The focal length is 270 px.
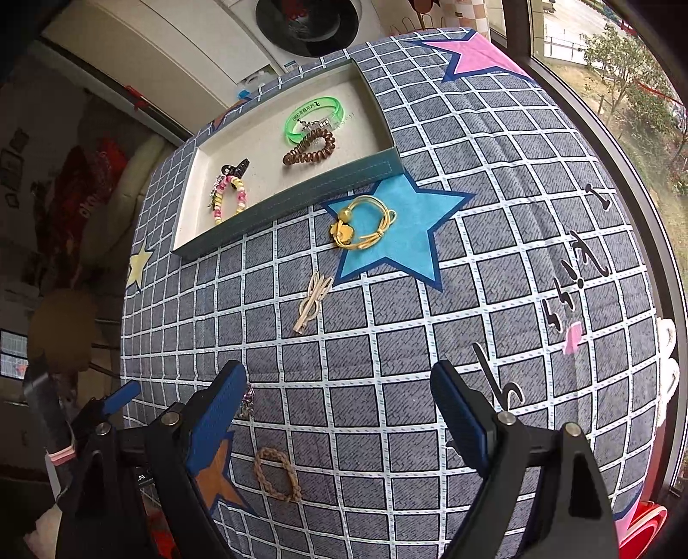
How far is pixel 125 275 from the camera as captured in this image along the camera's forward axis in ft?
4.48

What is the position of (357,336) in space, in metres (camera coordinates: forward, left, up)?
(0.203, -0.016, -0.033)

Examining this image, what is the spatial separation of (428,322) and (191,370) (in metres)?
0.27

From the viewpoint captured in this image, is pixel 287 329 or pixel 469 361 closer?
pixel 469 361

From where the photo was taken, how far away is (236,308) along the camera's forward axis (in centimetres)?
26.1

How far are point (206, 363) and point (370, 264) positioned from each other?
0.21m

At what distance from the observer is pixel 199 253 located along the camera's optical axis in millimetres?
301

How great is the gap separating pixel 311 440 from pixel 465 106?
354mm

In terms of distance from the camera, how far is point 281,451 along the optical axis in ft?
0.68

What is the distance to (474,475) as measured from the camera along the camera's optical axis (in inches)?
5.52

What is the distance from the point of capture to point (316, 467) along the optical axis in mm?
190

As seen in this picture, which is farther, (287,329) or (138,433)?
(287,329)

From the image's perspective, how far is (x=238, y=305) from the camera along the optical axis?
261 mm

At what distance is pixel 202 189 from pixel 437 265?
0.35 meters

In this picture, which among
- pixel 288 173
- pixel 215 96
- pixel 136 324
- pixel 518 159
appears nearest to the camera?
pixel 518 159

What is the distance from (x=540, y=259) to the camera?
0.15 m

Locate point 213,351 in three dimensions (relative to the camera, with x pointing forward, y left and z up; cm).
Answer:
(26.3, 13.4, -6.4)
